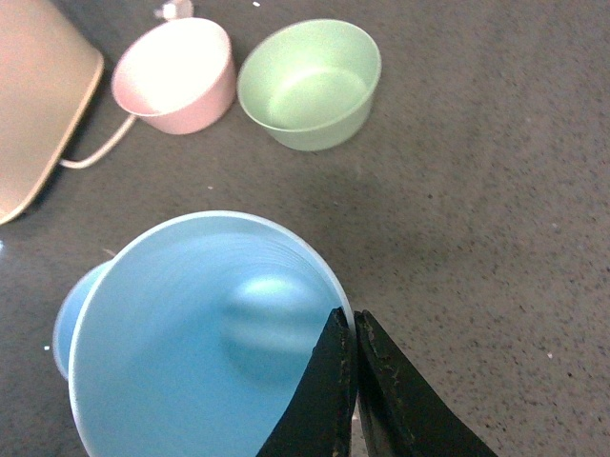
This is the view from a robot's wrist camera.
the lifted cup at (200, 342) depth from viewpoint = 15 cm
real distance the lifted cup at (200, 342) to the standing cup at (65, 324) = 13 cm
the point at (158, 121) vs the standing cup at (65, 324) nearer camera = The standing cup at (65, 324)
